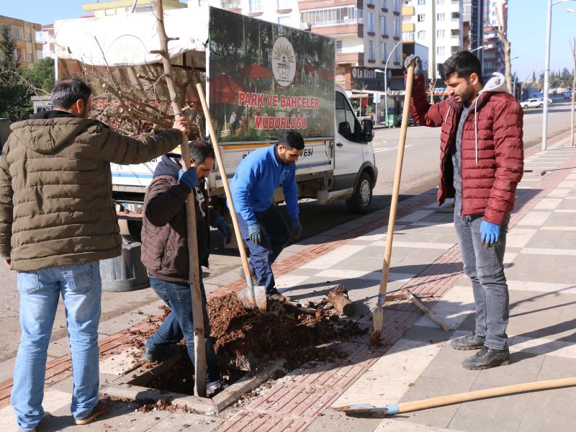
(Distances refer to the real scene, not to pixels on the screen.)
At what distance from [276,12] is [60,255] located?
2740 inches

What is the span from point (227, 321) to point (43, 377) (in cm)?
162

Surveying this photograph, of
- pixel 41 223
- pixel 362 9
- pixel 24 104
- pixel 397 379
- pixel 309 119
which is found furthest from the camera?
pixel 362 9

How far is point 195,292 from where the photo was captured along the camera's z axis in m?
3.90

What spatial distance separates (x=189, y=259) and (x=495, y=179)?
6.76 feet

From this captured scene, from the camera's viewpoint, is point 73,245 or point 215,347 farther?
point 215,347

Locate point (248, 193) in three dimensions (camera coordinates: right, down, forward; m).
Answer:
(-0.37, -0.22, 5.97)

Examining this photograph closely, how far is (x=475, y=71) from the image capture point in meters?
4.31

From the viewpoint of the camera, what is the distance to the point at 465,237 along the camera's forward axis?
4550 mm

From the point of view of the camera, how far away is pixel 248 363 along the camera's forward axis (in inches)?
177

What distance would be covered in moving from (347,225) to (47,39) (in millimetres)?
5517

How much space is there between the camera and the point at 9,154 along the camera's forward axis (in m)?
3.45

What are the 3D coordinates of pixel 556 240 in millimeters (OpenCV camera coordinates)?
(3619, 335, 8505)

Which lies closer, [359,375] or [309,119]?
[359,375]

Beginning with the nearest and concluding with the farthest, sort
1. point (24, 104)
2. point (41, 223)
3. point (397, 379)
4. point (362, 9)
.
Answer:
1. point (41, 223)
2. point (397, 379)
3. point (24, 104)
4. point (362, 9)

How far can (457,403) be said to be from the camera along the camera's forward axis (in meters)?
3.81

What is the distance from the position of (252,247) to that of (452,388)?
2643 mm

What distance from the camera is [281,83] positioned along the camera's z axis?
9398 millimetres

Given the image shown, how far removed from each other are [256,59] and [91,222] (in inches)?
225

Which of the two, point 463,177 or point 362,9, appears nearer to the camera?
point 463,177

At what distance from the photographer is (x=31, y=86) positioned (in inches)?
355

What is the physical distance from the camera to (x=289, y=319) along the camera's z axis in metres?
5.15

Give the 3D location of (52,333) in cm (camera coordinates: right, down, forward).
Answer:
(-209, 104, 557)
